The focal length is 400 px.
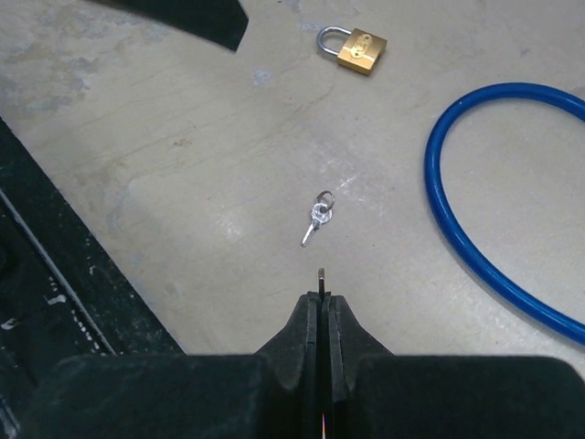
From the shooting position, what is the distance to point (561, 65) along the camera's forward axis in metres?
0.325

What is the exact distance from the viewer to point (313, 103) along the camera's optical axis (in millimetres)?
327

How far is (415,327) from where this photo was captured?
0.841 ft

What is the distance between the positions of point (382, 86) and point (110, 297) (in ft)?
0.863

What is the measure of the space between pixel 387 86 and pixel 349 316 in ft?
0.872

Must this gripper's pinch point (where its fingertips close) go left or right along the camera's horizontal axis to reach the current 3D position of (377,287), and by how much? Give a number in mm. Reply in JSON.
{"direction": "right", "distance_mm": 46}

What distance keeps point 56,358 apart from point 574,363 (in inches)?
13.20

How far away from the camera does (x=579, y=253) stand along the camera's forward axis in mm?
264

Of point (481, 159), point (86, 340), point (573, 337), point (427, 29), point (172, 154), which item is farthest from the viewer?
point (427, 29)

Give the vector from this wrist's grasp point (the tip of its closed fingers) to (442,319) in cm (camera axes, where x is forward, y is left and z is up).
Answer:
(10.9, -8.9, -3.9)

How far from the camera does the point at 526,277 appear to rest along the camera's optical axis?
0.262 meters

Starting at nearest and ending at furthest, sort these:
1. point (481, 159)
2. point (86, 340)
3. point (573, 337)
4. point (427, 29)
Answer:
point (573, 337), point (86, 340), point (481, 159), point (427, 29)

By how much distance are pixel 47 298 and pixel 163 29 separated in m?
0.244

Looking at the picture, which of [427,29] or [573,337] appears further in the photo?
[427,29]

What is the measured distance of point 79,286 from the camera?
285 mm

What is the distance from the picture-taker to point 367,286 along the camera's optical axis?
26.9cm

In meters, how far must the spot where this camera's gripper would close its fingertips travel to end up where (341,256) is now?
0.133

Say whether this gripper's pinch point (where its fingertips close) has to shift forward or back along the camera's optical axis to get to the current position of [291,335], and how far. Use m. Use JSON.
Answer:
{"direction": "back", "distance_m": 0.051}

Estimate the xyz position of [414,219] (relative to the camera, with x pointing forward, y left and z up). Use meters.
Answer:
(0.284, -0.090, 0.000)

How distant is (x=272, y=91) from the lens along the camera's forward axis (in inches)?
13.15

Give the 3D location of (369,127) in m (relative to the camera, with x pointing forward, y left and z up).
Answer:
(0.315, -0.062, 0.074)

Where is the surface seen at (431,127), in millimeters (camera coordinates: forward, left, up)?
(311, -112, 74)

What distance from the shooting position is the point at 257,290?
27.5cm

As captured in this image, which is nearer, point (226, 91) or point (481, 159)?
point (481, 159)

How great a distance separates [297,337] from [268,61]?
0.301 meters

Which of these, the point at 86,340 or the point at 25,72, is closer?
the point at 86,340

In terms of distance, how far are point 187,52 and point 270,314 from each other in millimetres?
238
